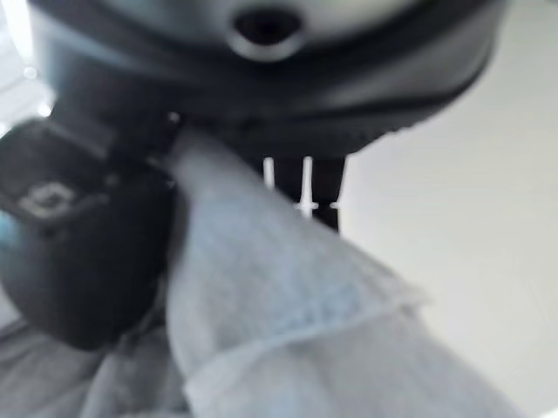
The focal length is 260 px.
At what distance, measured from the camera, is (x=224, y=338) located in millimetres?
58

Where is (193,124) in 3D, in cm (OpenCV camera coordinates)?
(-2.1, -2.3, 6.4)

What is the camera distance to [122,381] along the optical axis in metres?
0.071

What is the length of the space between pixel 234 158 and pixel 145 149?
0.022 m

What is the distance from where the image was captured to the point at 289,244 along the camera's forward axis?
0.062 m

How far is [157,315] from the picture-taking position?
7.8cm

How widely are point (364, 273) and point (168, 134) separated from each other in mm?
56

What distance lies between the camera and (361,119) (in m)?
0.064

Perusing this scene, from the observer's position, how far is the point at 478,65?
0.062 metres

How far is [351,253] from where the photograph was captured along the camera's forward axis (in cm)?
6.4

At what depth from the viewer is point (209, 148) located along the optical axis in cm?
6.8

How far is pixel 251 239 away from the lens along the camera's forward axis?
6.3cm

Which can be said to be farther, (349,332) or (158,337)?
(158,337)

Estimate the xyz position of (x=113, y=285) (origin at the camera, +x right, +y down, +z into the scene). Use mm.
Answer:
(-39, 16, 62)

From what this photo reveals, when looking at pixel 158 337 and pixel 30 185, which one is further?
pixel 158 337

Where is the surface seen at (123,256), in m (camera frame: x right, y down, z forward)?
(-0.036, 0.009, 0.061)

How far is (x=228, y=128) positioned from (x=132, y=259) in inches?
1.56

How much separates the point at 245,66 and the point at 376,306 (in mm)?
57

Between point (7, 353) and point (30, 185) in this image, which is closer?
point (30, 185)
